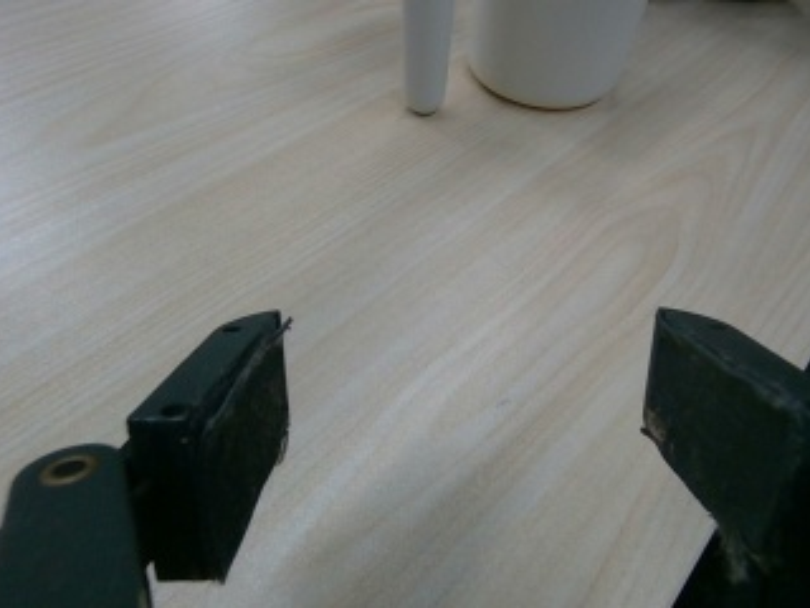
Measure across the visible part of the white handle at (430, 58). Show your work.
Physical span ≈ 1.7 cm
Opposite edges: (406, 58), (449, 58)
Span in the image = 449 - 406 = 43 px
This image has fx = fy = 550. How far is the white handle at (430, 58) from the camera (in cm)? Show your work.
Depth = focal length * physical span / span in the image = 550 * 1.7 / 43 = 21.7 cm
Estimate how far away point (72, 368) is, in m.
0.146
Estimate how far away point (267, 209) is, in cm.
19.2
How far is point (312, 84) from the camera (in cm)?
24.5
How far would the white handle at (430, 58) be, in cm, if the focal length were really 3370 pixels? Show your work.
Depth = focal length * physical span / span in the image = 3370 * 1.7 / 43 = 133.2 cm
